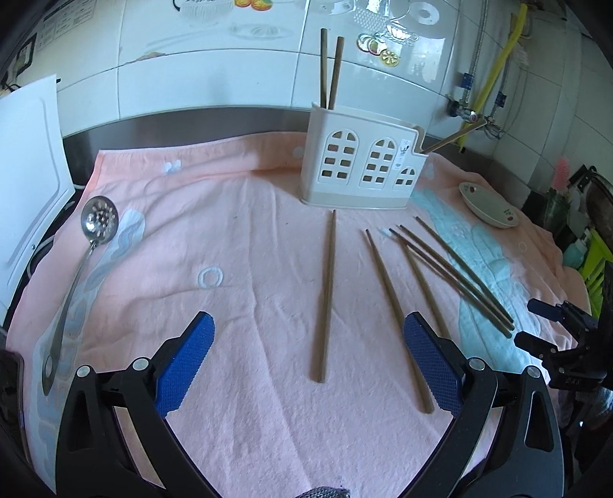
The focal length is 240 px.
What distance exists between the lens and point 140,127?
11.46 inches

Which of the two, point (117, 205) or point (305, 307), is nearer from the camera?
point (305, 307)

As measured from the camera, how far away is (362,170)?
0.314m

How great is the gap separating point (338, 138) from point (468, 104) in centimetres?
46.1

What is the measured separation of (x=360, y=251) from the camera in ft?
0.931

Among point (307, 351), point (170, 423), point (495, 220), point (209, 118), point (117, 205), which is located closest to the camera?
point (170, 423)

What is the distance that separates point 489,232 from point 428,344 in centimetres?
46.5

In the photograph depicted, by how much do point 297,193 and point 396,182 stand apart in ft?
0.515

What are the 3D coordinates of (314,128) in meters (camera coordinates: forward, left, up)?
(0.275, -0.007, 0.153)

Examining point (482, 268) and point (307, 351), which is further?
point (482, 268)

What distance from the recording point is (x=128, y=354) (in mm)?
139

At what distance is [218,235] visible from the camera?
0.859ft

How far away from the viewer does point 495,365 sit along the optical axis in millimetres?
180

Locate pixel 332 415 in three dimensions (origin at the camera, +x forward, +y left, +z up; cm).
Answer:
(14.3, -1.8, -12.6)

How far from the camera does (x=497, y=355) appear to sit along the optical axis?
190mm

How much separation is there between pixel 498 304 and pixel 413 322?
0.874ft

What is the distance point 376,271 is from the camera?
0.263 m

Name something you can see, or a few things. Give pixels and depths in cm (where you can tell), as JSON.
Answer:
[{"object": "small dish", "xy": [490, 208], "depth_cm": 46.8}, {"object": "pink towel", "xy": [229, 214], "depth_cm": 29.4}, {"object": "white board", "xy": [27, 183]}, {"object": "white utensil holder", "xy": [359, 169], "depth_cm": 31.2}, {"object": "slotted metal spoon", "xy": [97, 222]}]
